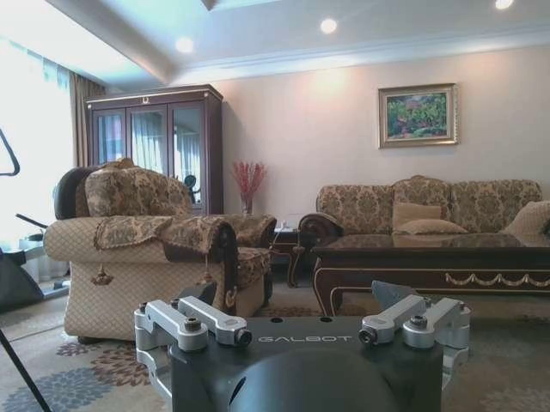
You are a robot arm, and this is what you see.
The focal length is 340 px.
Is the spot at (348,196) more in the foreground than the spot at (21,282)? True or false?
false

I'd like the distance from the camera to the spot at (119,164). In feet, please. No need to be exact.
7 feet

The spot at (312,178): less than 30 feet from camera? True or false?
true

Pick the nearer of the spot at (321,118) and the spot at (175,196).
the spot at (175,196)

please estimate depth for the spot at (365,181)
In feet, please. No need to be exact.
12 feet

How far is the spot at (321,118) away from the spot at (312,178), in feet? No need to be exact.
2 feet

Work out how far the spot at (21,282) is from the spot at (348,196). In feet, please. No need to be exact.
9 feet

